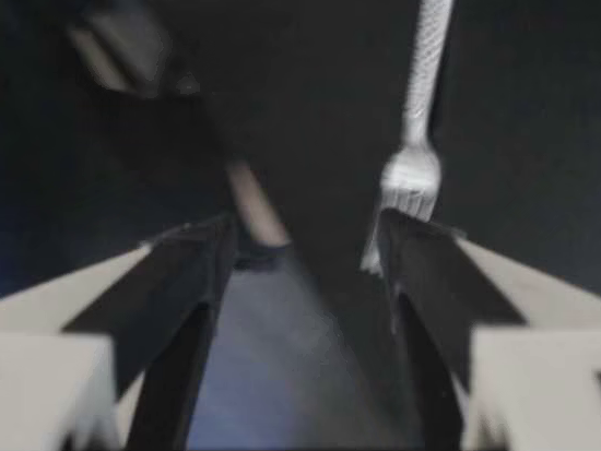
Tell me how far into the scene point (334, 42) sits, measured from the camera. It's roughly 34.7 cm from the lens.
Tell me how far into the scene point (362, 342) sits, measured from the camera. It's roughly 41.9 cm from the lens.
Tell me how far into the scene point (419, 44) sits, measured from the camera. It's roughly 32.6 cm from the lens.
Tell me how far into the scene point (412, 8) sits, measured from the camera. It's roughly 32.0 cm from the lens.
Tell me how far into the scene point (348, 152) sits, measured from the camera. It's roughly 37.0 cm from the lens.
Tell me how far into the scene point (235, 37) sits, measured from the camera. It's roughly 37.6 cm from the lens.
